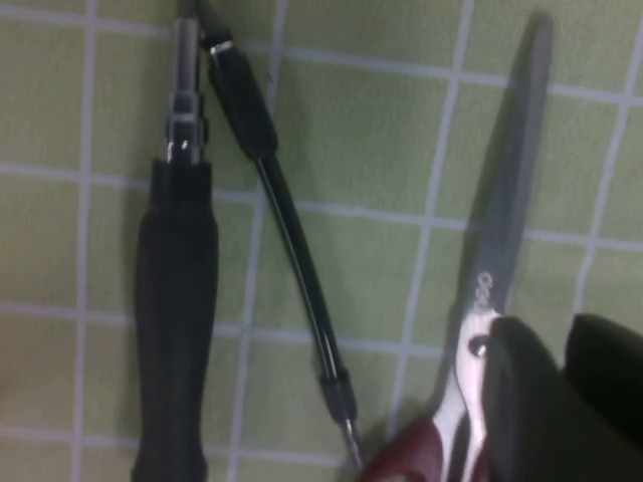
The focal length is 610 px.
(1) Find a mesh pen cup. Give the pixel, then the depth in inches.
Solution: Mesh pen cup not visible
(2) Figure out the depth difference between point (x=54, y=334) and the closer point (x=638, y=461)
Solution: 4.9in
